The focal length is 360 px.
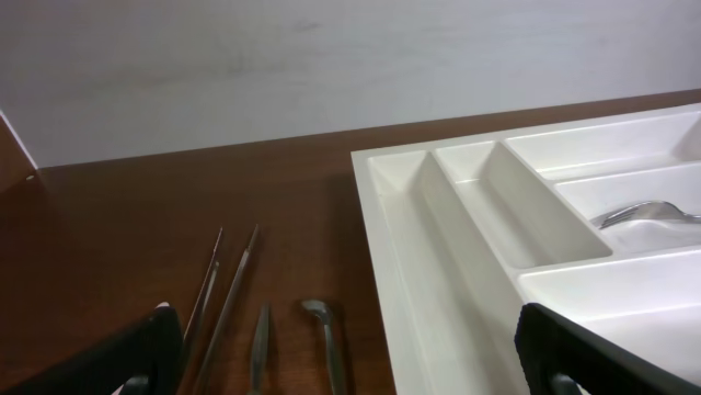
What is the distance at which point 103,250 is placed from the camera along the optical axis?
39.9cm

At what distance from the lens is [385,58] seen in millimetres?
556

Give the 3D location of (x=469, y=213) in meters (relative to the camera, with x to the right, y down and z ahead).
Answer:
(0.103, 0.013, 0.313)

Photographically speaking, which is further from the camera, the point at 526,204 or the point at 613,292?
the point at 526,204

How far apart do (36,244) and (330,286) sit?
37.5 cm

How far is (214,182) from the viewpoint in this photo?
19.88 inches

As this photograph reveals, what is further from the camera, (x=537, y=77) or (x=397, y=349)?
(x=537, y=77)

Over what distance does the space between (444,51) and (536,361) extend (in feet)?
1.804

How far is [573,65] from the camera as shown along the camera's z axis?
57.5cm

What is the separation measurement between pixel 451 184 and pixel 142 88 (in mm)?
499

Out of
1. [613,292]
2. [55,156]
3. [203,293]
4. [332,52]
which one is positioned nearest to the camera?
[613,292]

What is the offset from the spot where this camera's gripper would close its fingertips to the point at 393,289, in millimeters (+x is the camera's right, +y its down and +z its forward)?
(30, 29, 151)

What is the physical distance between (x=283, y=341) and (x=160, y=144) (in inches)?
18.42

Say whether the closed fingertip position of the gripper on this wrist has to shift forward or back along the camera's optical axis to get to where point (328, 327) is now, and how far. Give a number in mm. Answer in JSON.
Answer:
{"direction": "forward", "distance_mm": 186}

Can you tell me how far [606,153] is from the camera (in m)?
0.432

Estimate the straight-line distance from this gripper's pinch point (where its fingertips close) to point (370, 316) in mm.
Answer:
204

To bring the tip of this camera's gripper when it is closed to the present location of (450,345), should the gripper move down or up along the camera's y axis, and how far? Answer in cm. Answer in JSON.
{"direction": "down", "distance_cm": 7.4}

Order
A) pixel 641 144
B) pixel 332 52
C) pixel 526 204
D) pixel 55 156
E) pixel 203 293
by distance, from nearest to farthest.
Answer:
1. pixel 203 293
2. pixel 526 204
3. pixel 641 144
4. pixel 332 52
5. pixel 55 156

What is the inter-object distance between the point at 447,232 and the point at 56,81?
2.032ft

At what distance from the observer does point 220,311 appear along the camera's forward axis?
0.310 m

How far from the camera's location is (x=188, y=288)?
1.107 feet

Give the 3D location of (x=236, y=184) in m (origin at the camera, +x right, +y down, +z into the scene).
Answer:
(-0.160, -0.019, 0.493)

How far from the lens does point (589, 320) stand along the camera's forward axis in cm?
26.2

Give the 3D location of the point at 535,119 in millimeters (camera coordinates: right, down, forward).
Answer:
(294, -127, 567)

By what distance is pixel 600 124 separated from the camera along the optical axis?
1.371 ft

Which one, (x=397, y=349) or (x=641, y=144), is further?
(x=641, y=144)

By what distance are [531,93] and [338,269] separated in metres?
0.474
